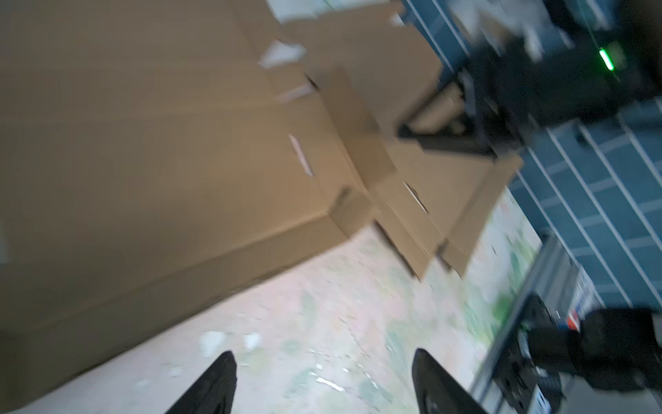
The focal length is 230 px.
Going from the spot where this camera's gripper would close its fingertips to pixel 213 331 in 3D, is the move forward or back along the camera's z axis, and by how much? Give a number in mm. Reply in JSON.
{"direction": "forward", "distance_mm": 117}

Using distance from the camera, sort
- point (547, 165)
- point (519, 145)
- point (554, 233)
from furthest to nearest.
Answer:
point (554, 233) → point (547, 165) → point (519, 145)

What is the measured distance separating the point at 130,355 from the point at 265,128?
9.92 inches

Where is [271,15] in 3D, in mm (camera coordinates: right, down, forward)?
(-79, -308, 363)

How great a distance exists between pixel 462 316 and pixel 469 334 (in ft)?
0.084

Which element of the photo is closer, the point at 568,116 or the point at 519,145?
the point at 568,116

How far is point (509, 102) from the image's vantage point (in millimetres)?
170

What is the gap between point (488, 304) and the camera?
0.382 metres

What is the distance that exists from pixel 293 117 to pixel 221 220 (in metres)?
0.169

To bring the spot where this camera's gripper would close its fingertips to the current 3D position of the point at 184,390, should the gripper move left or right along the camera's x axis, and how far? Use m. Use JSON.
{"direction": "left", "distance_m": 0.113}

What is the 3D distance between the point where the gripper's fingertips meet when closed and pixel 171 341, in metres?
0.168

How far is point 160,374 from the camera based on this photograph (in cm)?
18.8

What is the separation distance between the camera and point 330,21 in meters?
0.422

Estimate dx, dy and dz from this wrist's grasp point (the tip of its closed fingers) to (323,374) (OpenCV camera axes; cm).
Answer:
(0.3, 9.2, 14.6)

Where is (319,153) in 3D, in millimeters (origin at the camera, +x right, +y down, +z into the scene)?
(-3, -93, 321)

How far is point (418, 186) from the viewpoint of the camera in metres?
0.391

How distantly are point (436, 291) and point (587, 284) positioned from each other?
18.92 inches

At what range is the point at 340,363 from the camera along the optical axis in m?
0.251

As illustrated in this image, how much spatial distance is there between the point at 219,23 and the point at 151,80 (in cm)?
13.3

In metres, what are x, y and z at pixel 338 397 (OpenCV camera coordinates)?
(0.017, 0.165, 0.240)

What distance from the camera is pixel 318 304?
10.21 inches

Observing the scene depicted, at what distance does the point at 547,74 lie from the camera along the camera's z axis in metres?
0.170

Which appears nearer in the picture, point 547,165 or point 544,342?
point 544,342

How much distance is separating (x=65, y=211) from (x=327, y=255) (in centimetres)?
24.2

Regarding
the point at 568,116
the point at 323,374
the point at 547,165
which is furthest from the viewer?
the point at 547,165

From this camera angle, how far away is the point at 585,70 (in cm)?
15.8
